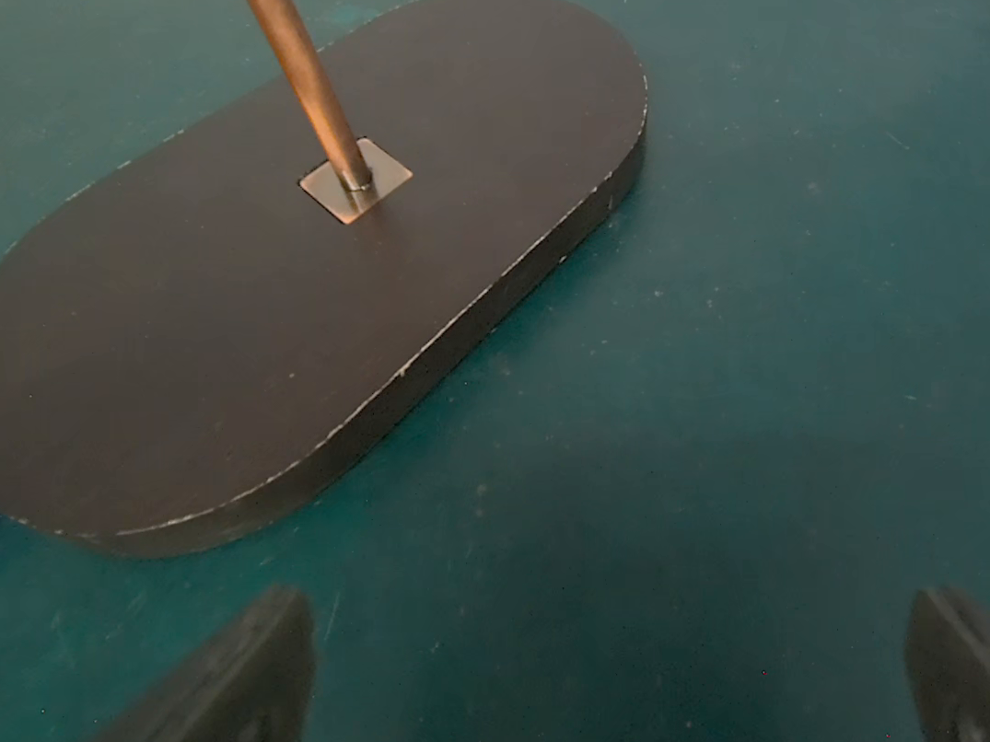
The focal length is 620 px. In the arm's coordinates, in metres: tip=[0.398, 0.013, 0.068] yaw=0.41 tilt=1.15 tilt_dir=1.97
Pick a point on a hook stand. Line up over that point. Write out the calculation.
Hook stand: pixel (270, 288)
Where the gripper would land: (601, 696)
Offset right in the image ≈ -0.094 m
Offset up in the image ≈ 0.088 m
Image right, in the arm's axes = (cos(yaw), sin(yaw)) = (cos(0.41), sin(0.41)) = (0.917, 0.399)
Image up, in the arm's axes = (-sin(yaw), cos(yaw)) = (-0.399, 0.917)
Move = offset right × image right + offset up × image up = -0.094 × (0.917, 0.399) + 0.088 × (-0.399, 0.917) = (-0.121, 0.043) m
Target = tip + move = (0.398, 0.013) + (-0.121, 0.043) = (0.277, 0.056) m
Distance to move = √((-0.121)² + 0.043²) = 0.128 m
Lined up before the move (within 0.02 m)? 0.128 ≥ 0.02, so no
